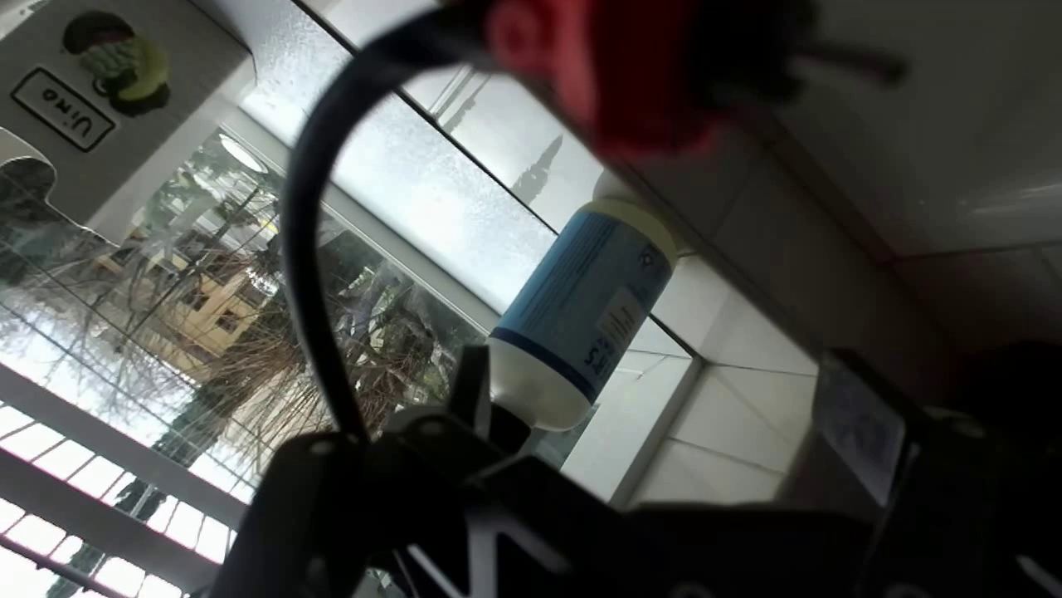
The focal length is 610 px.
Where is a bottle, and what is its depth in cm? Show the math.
Location: (581, 316)
Endpoints: (522, 288), (621, 356)
Size in the image = √((621 − 522)² + (356 − 288)²) = 120 px
Actual size ≈ 6.3 cm
Depth = focal length × actual size ÷ size in the image = 610 × 6.3 ÷ 120 = 32.0 cm
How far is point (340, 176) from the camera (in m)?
0.623
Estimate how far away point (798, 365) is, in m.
0.385
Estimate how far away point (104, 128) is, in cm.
41.7
